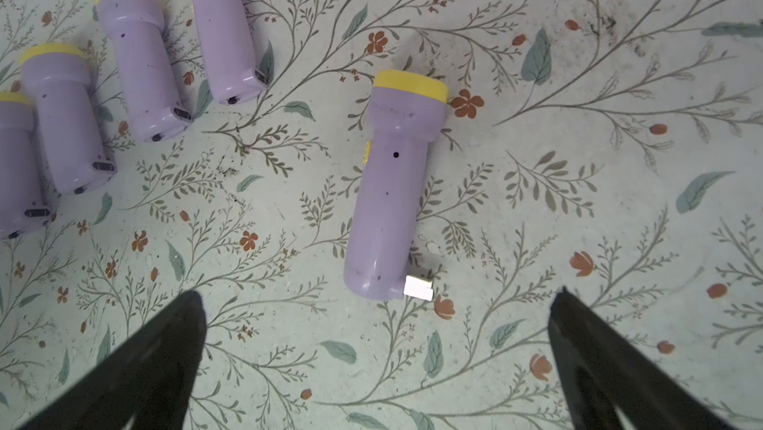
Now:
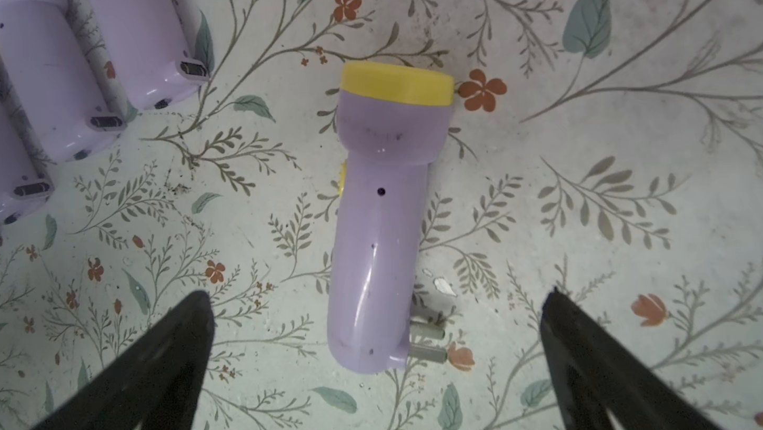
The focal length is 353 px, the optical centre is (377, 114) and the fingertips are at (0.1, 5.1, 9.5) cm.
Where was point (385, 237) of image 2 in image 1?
[397, 188]
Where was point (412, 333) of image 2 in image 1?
[409, 278]
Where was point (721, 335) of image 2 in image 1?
[630, 282]
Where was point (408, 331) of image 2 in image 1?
[406, 273]
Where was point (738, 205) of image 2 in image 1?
[635, 185]
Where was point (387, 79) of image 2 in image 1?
[406, 77]
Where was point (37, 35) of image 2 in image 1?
[145, 45]
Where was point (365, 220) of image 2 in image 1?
[383, 174]
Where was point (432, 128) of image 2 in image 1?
[434, 115]
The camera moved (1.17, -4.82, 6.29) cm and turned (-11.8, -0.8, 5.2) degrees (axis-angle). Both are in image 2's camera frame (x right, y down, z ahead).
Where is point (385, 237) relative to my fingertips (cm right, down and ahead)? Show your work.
Same point in image 1: (397, 188)
Lens distortion: small
With the camera's turn undone = (397, 188) rotated by (11.8, 0.8, -5.2) degrees = (405, 112)
Parallax in y = 112 - 237 = -125 px
Pixels from centre = 112 - 114 = -2 px
Depth = (focal length * move down - pixels from centre * move ahead) / parallax = (353 * (-4.82) - (-2) * 6.29) / (-125) = (-1701.46 - (-12.58)) / (-125) = -1688.88 / (-125) = 13.5 cm
Right of the camera ~ 0.3 cm
Down from the camera ~ 4.4 cm
From the fingertips = (right, down, depth) - fingertips = (0.3, 4.4, 13.5) - (0.1, 5.1, 9.5) = (0.2, -0.7, 4.0) cm
Between the fingers? no
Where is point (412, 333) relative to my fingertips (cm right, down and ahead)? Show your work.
Same point in image 1: (409, 278)
Lens distortion: small
With the camera's turn undone = (409, 278) rotated by (11.8, 0.8, -5.2) degrees = (422, 193)
Parallax in y = 193 - 333 = -140 px
Pixels from centre = 193 - 114 = 79 px
Depth = (focal length * move down - pixels from centre * move ahead) / parallax = (353 * (-4.82) - 79 * 6.29) / (-140) = (-1701.46 - 496.91) / (-140) = -2198.37 / (-140) = 15.7 cm
Right of the camera ~ 1.6 cm
Down from the camera ~ 9.1 cm
From the fingertips = (right, down, depth) - fingertips = (1.6, 9.1, 15.7) - (0.1, 5.1, 9.5) = (1.5, 4.0, 6.2) cm
Between the fingers? no
